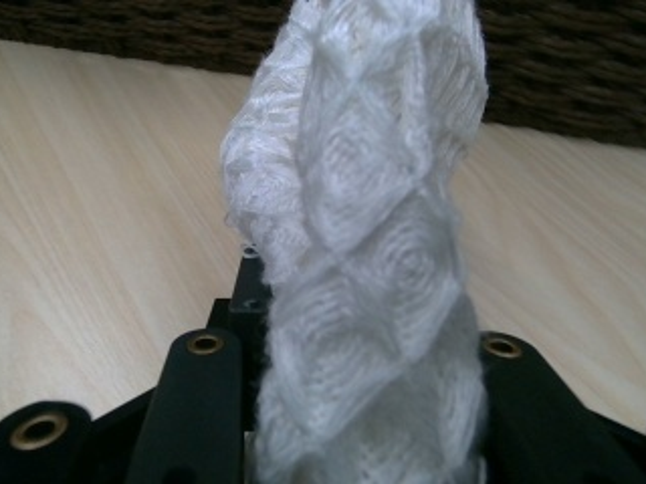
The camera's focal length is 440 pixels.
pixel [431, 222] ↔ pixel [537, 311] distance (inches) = 5
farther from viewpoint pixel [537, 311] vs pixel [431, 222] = pixel [537, 311]
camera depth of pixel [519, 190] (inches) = 8
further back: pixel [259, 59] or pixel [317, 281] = pixel [259, 59]
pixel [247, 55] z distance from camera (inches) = 8
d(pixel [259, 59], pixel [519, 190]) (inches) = 5
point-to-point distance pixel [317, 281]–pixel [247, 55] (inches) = 7
